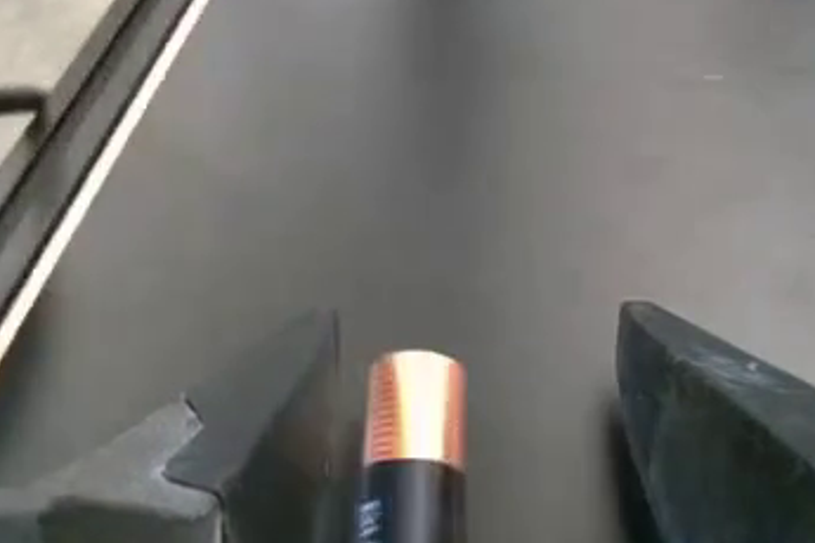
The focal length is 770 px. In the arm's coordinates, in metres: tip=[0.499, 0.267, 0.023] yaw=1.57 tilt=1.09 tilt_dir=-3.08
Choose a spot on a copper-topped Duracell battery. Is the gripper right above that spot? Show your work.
Copper-topped Duracell battery: at (409, 508)
Going straight down, the gripper lands at: (474, 402)
Offset right in the picture ~ -0.009 m
Offset up in the picture ~ -0.023 m
Picture right, in the arm's axes = (cos(yaw), sin(yaw)) = (cos(1.57), sin(1.57)) = (0.001, 1.000)
Picture up, in the arm's axes = (-sin(yaw), cos(yaw)) = (-1.000, 0.001)
Move = offset right * picture right + offset up * picture up = -0.009 * (0.001, 1.000) + (-0.023) * (-1.000, 0.001) = (0.023, -0.009) m
Target = tip + move = (0.499, 0.267) + (0.023, -0.009) = (0.522, 0.258) m
Length of the move = sqrt(0.023**2 + (-0.009)**2) = 0.025 m
Lined up (within 0.02 m)? 0.025 >= 0.02, so no
